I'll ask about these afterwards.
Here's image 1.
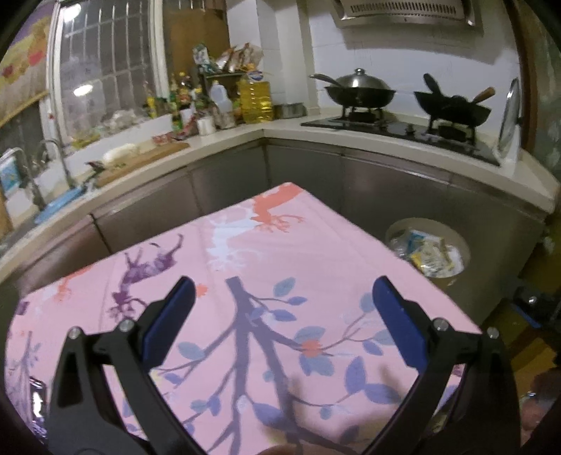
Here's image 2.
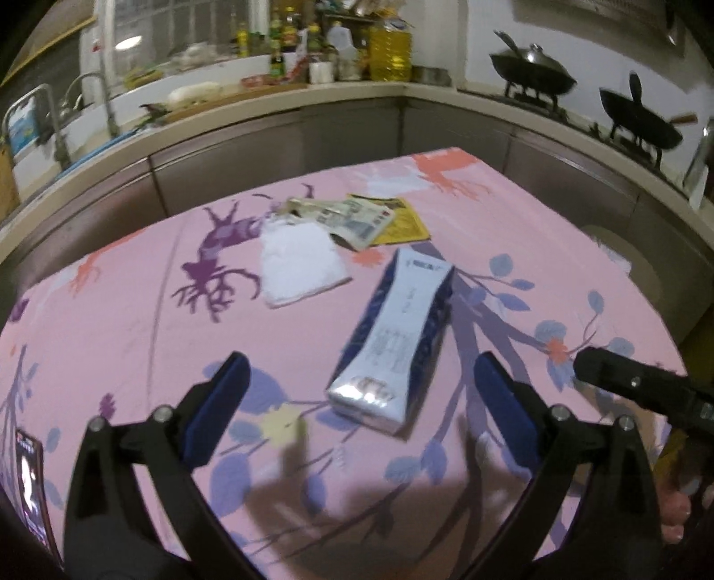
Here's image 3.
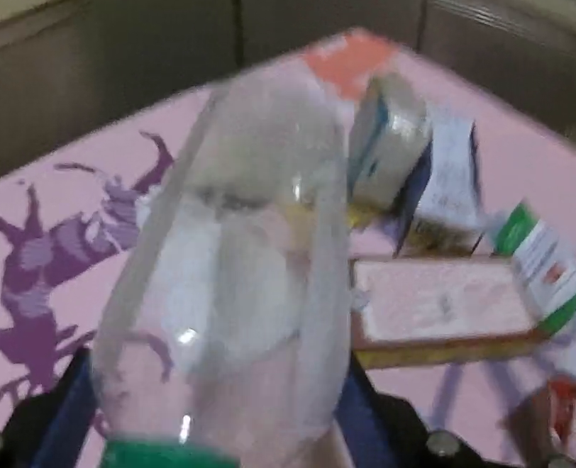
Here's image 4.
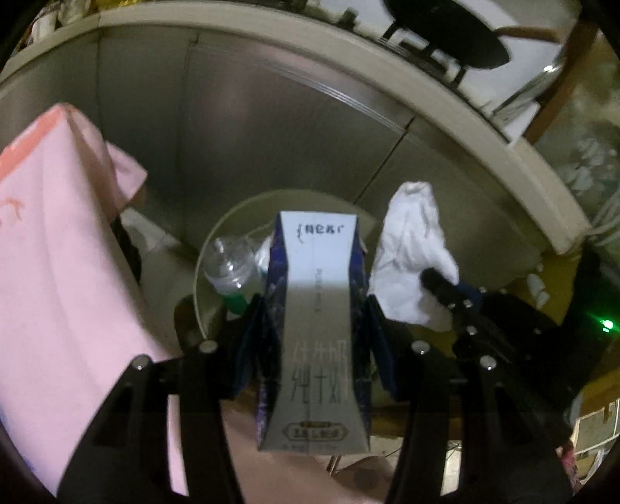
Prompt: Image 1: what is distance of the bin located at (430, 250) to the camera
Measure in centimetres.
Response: Roughly 38.7 cm.

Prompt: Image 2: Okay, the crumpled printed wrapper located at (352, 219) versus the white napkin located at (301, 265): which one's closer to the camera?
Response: The white napkin.

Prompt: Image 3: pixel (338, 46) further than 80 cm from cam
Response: No.

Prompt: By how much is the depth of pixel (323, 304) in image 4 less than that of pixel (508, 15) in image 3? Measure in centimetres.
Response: 48.1 cm.

